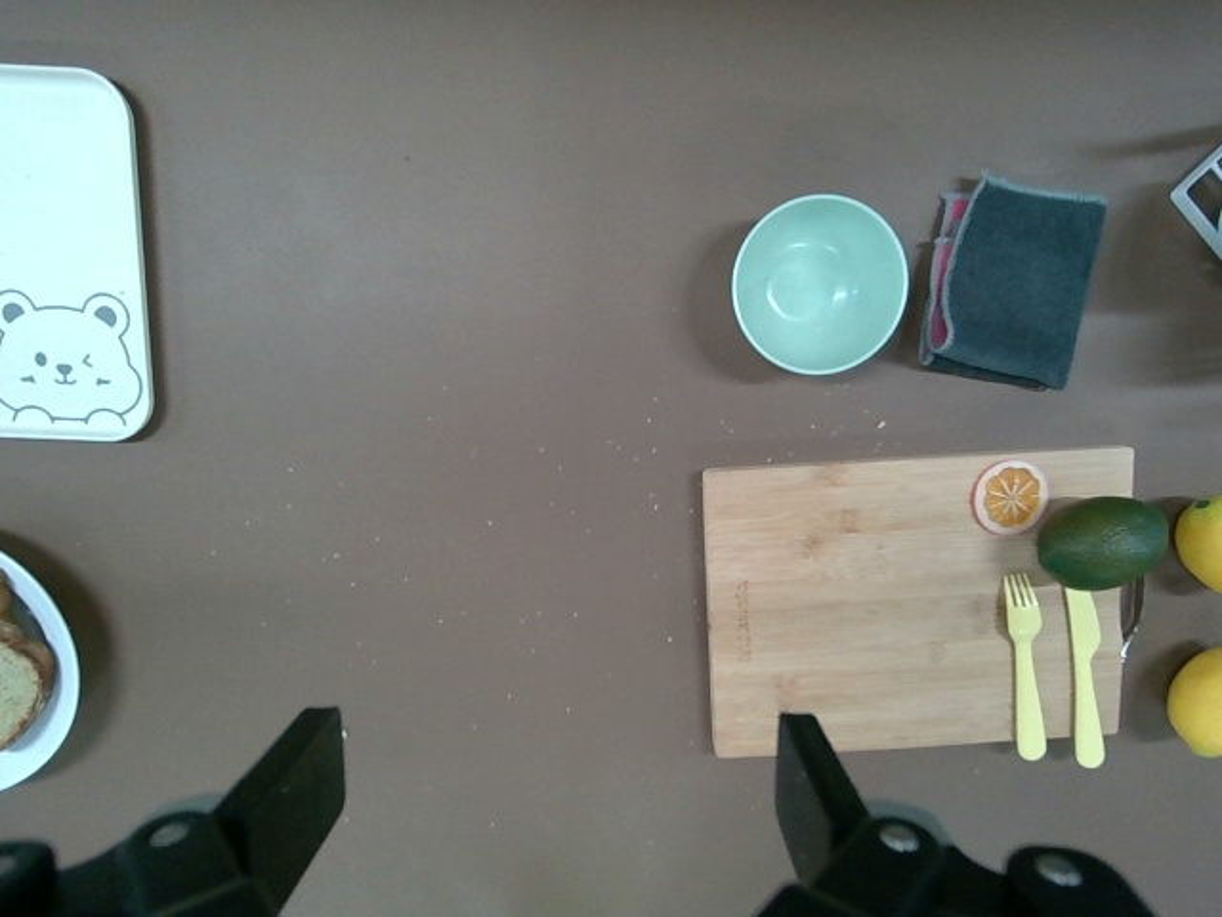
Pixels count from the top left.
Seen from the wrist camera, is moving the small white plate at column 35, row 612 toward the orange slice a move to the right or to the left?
right
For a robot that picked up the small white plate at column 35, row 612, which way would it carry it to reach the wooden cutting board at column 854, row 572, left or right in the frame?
right
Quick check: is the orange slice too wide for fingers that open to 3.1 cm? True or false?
true
